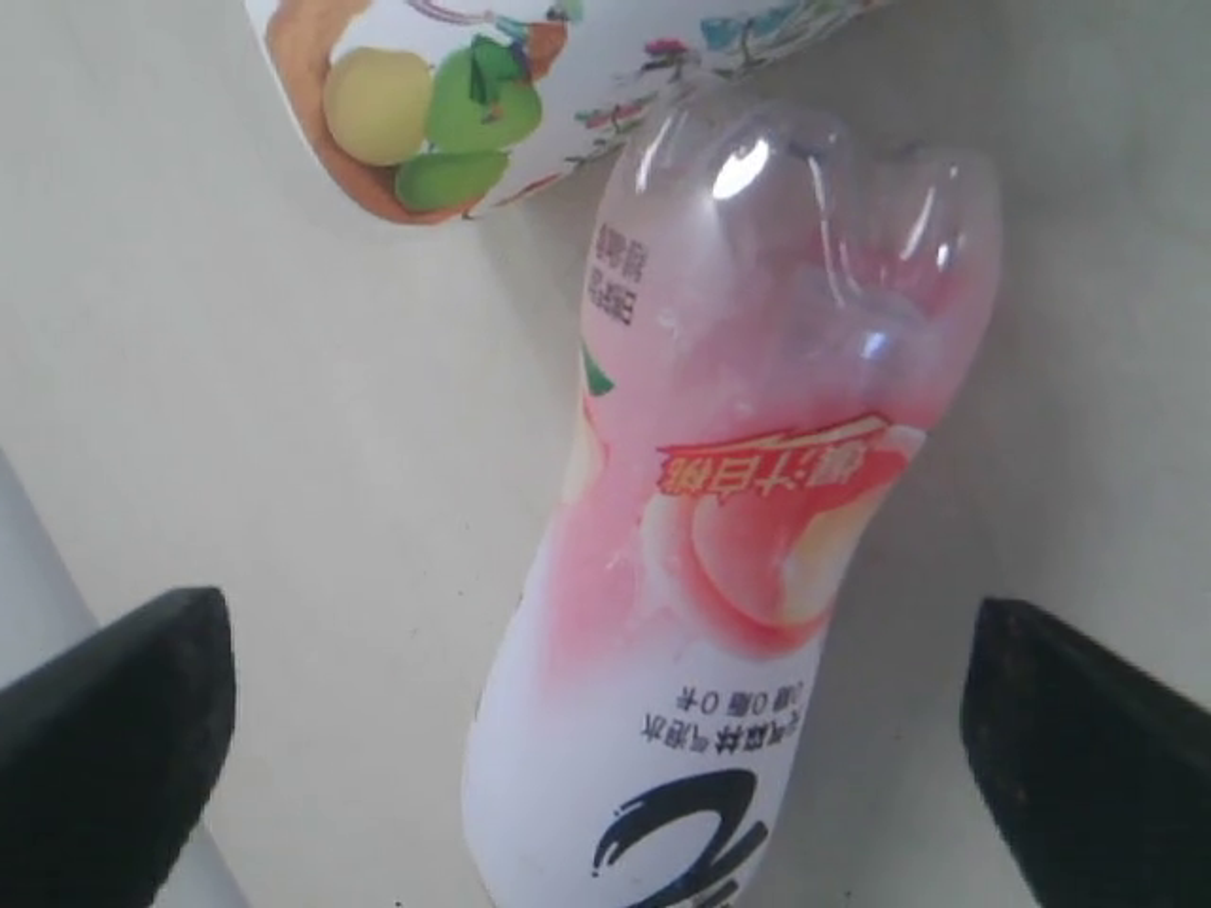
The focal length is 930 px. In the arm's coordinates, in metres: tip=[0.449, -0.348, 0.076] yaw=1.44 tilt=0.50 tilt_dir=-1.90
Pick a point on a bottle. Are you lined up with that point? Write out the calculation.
Bottle: pixel (791, 284)
Spot straight below the gripper: (718, 557)
Offset right in the image ≈ 0.009 m
Offset up in the image ≈ 0.045 m
Image right, in the arm's axes = (cos(yaw), sin(yaw)) = (cos(1.44), sin(1.44)) = (0.130, 0.991)
Image up, in the arm's axes = (-sin(yaw), cos(yaw)) = (-0.991, 0.130)
Move = offset right · image right + offset up · image up = 0.009 · (0.130, 0.991) + 0.045 · (-0.991, 0.130) = (-0.043, 0.015) m
Goal = tip + move = (0.449, -0.348) + (-0.043, 0.015) = (0.406, -0.333) m
Length of the move = √((-0.043)² + 0.015²) = 0.046 m
Lined up (within 0.02 m)? 0.046 ≥ 0.02, so no
